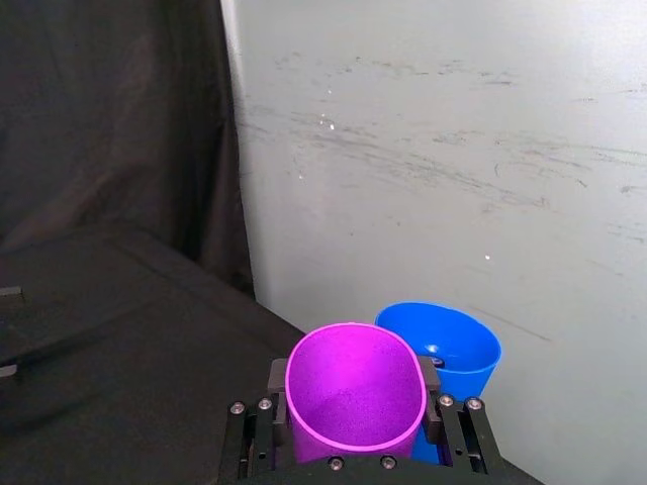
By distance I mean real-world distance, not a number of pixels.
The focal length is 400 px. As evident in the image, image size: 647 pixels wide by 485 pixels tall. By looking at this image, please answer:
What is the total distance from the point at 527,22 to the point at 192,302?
53.1 centimetres

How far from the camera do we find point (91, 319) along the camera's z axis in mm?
493

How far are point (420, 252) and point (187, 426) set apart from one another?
17.37 inches

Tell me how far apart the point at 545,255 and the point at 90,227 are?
76.4 cm

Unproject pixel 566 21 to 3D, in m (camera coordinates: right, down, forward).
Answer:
(0.261, -0.238, 0.423)

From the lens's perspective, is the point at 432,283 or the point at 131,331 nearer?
the point at 131,331

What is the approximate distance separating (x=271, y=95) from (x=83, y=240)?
1.464ft

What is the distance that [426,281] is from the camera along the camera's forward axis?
0.669 metres

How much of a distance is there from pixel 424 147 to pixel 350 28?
0.223 metres

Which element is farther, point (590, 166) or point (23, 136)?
point (23, 136)

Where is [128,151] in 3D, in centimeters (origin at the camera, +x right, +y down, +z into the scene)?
(-37.0, -17.6, 75.6)

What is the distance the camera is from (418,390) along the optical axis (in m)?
0.145

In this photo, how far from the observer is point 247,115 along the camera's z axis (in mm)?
885

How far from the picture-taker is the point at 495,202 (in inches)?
21.27

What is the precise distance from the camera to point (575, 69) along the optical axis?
1.410 ft

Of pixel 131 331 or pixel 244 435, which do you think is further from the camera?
pixel 131 331

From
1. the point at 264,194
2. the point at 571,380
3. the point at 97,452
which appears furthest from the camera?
the point at 264,194

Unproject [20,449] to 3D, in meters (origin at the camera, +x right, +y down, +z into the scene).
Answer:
(-0.255, 0.174, 0.334)

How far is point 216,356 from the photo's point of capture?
442 millimetres

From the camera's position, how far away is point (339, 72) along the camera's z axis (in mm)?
665

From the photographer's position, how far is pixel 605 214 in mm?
453

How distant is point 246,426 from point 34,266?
25.03 inches

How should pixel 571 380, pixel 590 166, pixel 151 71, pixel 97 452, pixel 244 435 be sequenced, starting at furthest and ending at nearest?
1. pixel 151 71
2. pixel 571 380
3. pixel 590 166
4. pixel 97 452
5. pixel 244 435
